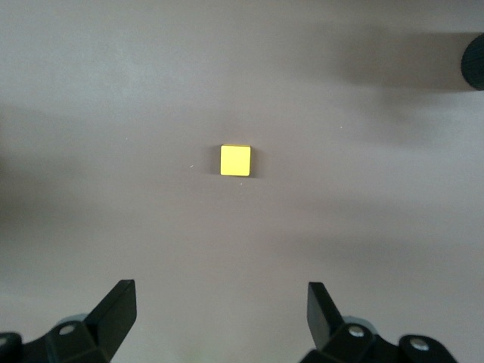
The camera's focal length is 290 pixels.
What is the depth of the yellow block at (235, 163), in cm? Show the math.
Actual size ≈ 5.2 cm
Opposite edges: (235, 145), (235, 175)
Size in pixels = 175 - 145 = 30 px
Depth = focal length · actual size / size in pixels = 290 · 5.2 / 30 = 50.3 cm
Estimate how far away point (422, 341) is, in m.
0.096
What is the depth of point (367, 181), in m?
0.554
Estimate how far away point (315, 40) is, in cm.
50.8
